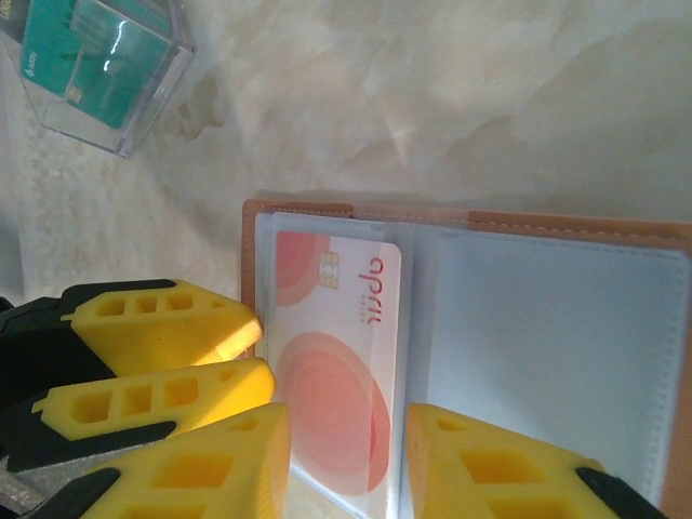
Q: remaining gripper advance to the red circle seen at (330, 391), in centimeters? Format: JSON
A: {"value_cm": 3.7}
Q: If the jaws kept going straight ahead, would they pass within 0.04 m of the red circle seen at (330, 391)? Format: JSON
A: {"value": true}
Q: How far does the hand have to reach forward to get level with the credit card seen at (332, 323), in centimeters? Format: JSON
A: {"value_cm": 4.4}
